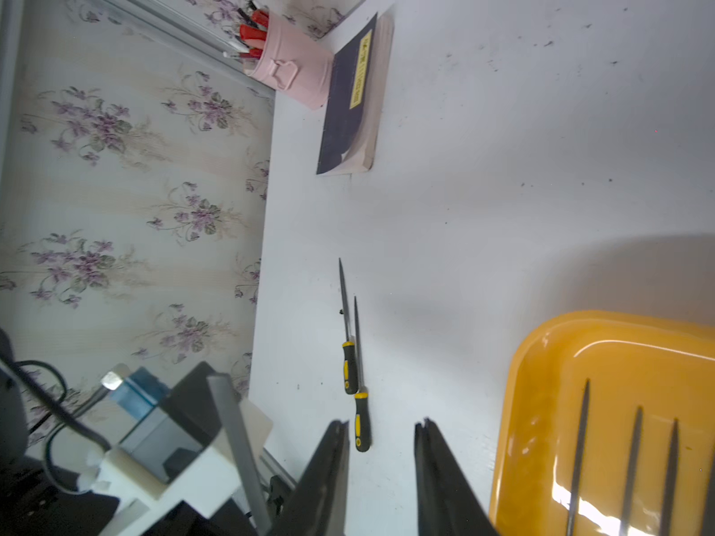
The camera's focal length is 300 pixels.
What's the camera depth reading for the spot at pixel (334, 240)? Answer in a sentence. The distance between the lens and the spot at pixel (334, 240) is 456 mm.
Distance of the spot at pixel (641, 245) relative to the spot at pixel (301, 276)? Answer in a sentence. The estimated distance from the spot at pixel (641, 245) to the spot at pixel (301, 276) is 433 mm.
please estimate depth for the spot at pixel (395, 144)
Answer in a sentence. The spot at pixel (395, 144) sits 375 mm from the camera.
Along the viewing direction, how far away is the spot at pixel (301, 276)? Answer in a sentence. The spot at pixel (301, 276) has a depth from the camera of 517 mm.
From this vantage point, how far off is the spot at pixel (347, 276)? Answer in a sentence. In camera coordinates, the spot at pixel (347, 276) has a depth of 423 mm.
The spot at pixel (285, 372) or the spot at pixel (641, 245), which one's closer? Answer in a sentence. Of the two, the spot at pixel (641, 245) and the spot at pixel (285, 372), the one nearest the camera is the spot at pixel (641, 245).
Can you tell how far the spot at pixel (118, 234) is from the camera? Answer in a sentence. Measured from the camera, the spot at pixel (118, 234) is 587 mm away.
